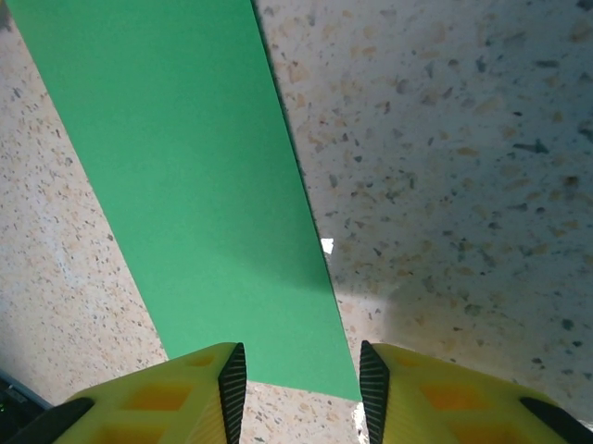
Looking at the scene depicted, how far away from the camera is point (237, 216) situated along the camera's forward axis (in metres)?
0.11

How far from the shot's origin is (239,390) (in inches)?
3.49

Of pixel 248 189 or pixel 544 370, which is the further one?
pixel 248 189

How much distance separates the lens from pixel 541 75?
0.202 ft

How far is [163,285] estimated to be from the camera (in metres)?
0.15

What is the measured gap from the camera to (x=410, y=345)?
0.10 metres

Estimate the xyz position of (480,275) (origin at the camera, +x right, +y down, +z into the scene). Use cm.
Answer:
(4.0, 1.1, 8.0)

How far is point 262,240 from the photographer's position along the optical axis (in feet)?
0.36

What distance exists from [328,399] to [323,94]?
0.321ft

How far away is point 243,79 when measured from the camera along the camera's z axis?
93 millimetres

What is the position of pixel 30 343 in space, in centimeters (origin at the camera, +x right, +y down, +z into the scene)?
(-22.5, 9.9, 30.1)

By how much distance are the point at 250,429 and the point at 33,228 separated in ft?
0.54

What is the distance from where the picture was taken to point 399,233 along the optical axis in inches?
3.41

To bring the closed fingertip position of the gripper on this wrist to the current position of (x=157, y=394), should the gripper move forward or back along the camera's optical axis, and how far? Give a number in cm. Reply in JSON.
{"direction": "back", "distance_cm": 2.2}

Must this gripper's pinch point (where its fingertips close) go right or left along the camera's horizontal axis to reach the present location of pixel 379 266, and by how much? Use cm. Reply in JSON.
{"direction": "right", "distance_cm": 1.9}

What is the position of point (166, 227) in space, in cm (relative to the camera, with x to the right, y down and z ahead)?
(-4.9, 0.0, 13.5)

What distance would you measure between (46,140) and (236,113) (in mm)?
113

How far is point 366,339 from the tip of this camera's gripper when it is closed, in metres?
0.02

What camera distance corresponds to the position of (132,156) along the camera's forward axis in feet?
0.43

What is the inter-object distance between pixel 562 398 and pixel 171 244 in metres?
0.12

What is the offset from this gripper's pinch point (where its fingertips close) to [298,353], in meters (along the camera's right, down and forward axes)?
(-0.001, 0.009, 0.029)

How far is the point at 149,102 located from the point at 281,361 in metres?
0.10

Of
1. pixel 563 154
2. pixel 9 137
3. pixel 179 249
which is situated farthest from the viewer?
pixel 9 137

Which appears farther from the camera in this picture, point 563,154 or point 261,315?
point 261,315

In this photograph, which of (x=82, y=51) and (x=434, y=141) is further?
(x=82, y=51)

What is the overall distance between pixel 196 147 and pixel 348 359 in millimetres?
80

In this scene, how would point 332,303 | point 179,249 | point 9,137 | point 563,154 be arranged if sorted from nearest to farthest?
point 563,154
point 332,303
point 179,249
point 9,137
